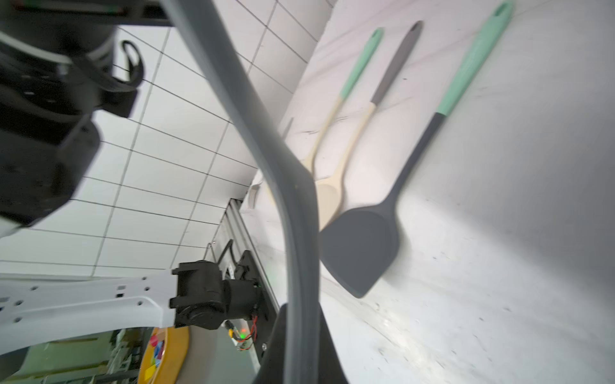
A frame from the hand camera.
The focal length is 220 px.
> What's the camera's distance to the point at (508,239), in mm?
approximately 174 millimeters
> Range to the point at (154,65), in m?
approximately 0.437 meters
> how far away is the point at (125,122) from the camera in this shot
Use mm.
approximately 452 millimeters
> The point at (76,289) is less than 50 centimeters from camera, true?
yep
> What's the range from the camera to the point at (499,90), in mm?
approximately 205 millimeters
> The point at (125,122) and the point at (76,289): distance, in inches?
approximately 12.6 inches
